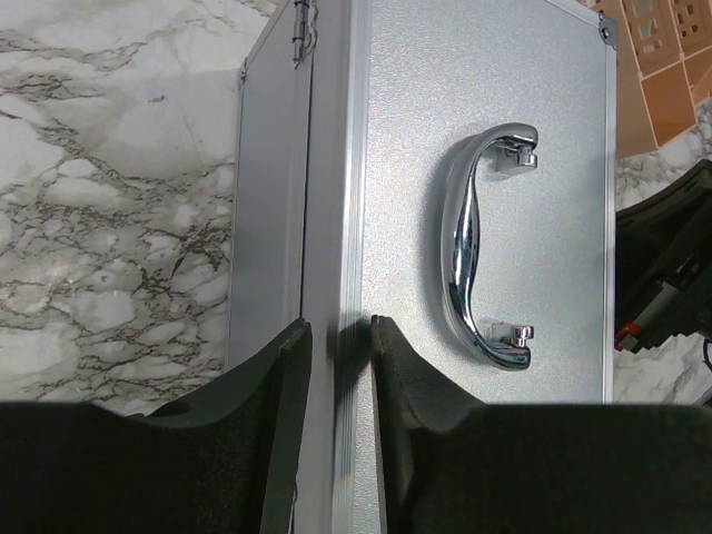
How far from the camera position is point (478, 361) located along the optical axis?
0.175 metres

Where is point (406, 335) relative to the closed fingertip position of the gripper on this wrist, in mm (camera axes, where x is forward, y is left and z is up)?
(9, -24, -4)

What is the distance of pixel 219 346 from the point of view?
27.8 centimetres

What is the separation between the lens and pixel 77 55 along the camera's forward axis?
24.2 cm

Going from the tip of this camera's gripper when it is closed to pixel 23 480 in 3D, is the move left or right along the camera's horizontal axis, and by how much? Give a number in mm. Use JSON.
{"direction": "left", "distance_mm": 16}

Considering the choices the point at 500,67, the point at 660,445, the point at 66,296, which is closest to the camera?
the point at 660,445

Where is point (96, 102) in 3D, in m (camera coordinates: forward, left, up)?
(0.246, 0.151, 0.097)

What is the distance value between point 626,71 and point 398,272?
13.71 inches

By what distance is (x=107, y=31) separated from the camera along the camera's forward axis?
25.0 centimetres

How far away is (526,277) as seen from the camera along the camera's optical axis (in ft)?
0.619

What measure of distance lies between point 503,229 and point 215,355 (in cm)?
19.2

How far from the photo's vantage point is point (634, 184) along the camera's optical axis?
517mm

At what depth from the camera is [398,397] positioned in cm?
8.1

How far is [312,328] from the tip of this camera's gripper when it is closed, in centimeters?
1.3

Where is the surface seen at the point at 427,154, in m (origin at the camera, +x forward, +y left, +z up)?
(0.164, -0.025, 0.045)

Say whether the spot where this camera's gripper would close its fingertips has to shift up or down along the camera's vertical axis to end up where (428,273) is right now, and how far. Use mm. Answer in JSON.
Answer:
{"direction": "up", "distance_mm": 18}

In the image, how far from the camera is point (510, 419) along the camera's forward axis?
32 millimetres

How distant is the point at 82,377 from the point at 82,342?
20 millimetres

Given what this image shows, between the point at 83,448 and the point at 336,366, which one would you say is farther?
the point at 336,366

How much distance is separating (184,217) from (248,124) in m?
0.070

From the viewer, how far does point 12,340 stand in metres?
0.226

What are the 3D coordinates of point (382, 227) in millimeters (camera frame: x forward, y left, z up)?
(154, -8, 16)

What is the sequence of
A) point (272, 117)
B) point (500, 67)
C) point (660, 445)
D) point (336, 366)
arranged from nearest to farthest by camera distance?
1. point (660, 445)
2. point (336, 366)
3. point (500, 67)
4. point (272, 117)

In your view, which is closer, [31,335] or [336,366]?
[336,366]

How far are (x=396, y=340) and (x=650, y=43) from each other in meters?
0.470

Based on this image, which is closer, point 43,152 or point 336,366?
point 336,366

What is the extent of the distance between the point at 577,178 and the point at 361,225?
4.77 inches
